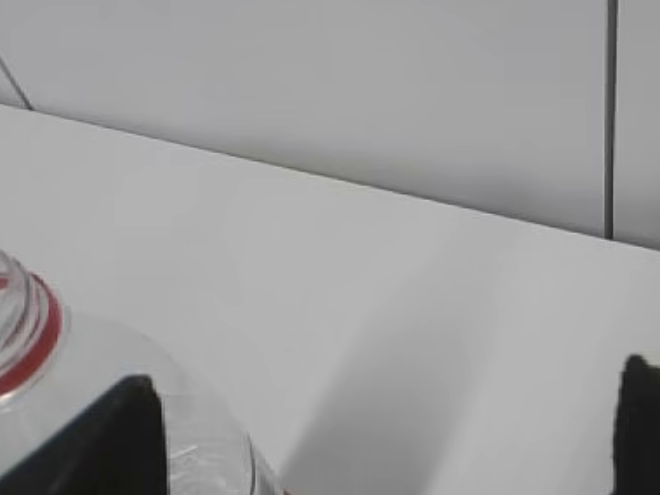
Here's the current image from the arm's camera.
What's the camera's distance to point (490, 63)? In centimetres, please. 38.3
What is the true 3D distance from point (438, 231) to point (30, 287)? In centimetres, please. 28.4
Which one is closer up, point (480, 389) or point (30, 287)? point (30, 287)
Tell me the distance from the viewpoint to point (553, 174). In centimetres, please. 42.3
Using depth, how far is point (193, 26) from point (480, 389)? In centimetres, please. 24.1
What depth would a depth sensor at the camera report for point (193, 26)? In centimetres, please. 45.7
